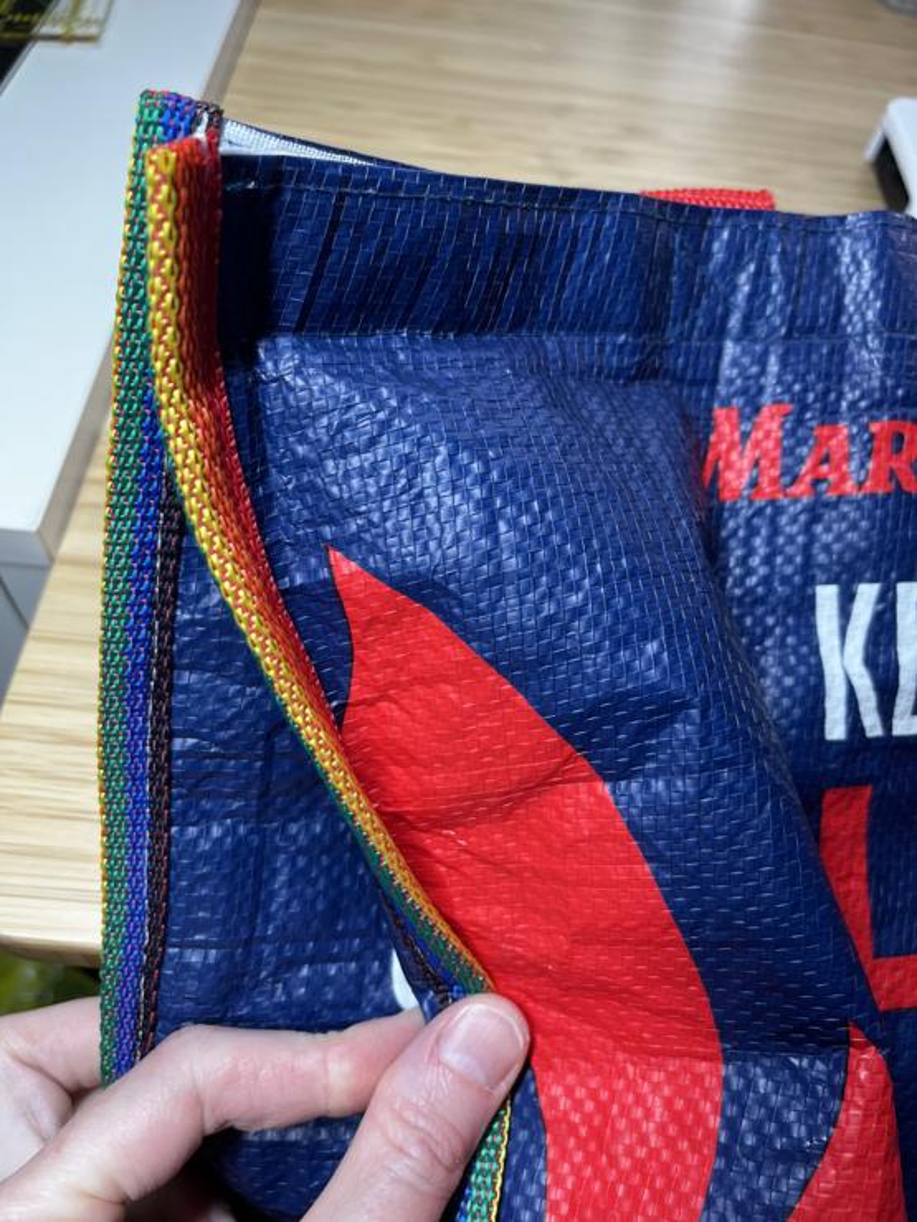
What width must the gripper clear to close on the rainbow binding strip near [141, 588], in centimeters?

About 2.9 cm across.

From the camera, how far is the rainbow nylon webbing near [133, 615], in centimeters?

Its depth is about 24.8 cm.

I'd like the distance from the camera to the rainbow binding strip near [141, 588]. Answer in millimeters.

I'd estimate 246 mm.

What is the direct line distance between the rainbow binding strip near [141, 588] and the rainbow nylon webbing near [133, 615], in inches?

Around 0.2 in.

